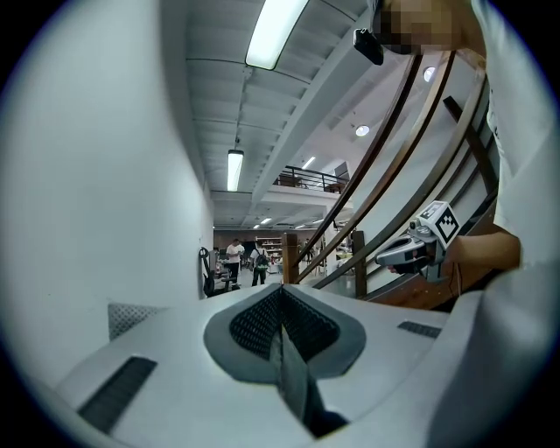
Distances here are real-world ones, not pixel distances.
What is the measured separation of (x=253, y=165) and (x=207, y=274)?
204.7 cm

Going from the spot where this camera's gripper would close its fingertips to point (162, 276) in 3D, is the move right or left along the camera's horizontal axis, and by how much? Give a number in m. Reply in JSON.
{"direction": "left", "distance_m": 0.894}

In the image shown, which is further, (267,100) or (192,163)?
(192,163)

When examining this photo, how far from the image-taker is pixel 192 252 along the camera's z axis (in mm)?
1604

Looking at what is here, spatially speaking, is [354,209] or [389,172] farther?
[354,209]

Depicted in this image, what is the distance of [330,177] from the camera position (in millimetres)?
4881

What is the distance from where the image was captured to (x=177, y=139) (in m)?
0.890

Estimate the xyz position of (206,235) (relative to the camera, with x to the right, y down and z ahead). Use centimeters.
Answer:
(-159.1, 32.6, 264.8)

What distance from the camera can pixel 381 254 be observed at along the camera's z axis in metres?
0.231

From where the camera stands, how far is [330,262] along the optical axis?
4015 millimetres

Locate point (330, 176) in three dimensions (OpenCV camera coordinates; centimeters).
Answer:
(200.0, -174.9, 483.4)

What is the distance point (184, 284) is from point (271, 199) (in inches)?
113.12

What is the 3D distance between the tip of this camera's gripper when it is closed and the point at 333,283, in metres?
3.835

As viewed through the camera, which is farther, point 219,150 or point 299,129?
point 219,150

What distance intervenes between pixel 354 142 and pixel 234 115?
19.550 feet

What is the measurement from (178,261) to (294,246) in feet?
4.245

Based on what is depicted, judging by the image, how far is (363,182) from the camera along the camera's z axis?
6.778ft

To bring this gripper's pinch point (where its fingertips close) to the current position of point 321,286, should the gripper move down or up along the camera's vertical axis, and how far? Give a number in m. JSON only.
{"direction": "down", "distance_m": 0.503}

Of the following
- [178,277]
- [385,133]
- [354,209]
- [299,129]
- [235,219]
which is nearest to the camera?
[385,133]

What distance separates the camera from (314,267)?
1.142 metres

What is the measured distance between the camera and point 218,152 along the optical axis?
1809 mm

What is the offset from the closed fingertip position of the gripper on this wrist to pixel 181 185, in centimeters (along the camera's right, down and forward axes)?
(-103.2, -42.1, 106.8)

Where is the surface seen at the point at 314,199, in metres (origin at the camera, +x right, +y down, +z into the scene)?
(1.129, -0.699, 4.104)

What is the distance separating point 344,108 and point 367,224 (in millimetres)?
4359

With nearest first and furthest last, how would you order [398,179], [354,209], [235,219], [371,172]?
[398,179], [371,172], [354,209], [235,219]

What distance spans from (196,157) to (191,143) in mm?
342

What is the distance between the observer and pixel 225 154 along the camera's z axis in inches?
74.04
